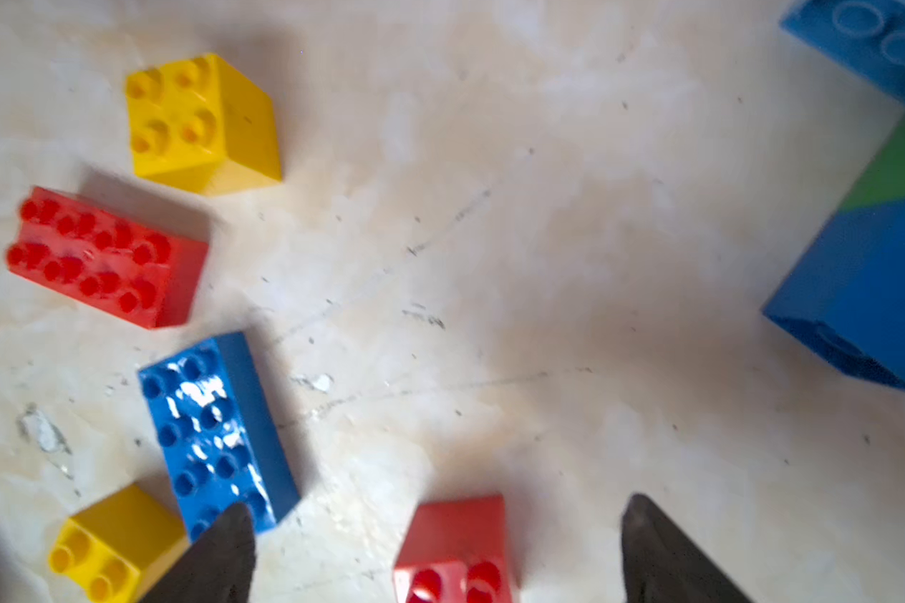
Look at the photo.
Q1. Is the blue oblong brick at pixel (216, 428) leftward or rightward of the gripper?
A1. Left

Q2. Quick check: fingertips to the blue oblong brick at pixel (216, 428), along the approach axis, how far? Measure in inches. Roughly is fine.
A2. 2 inches

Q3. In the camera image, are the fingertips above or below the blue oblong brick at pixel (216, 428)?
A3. Below

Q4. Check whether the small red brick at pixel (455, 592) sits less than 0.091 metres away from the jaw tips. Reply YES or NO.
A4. YES

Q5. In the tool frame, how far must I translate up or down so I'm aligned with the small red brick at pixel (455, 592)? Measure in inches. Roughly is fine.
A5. 2 inches down

